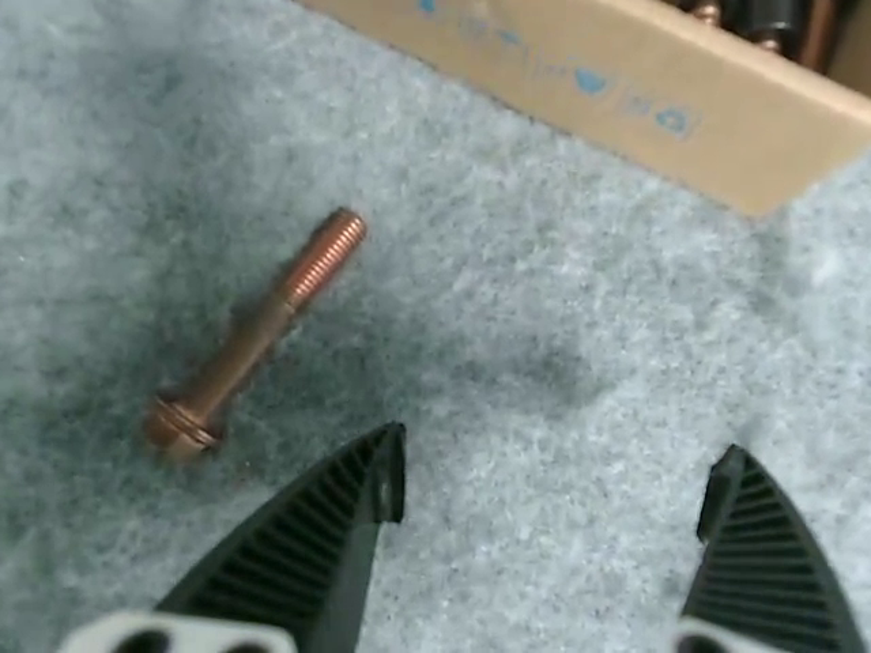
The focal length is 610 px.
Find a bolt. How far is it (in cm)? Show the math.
Location: (259, 340)
Edges: (159, 448), (365, 233)
Size in the image = √((365 − 159)² + (448 − 233)²) = 298 px
Actual size ≈ 7.3 cm
Depth = focal length × actual size / size in the image = 610 × 7.3 / 298 = 14.9 cm
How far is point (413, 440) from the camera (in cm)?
15.5
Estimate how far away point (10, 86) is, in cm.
16.6
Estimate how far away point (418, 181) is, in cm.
16.9
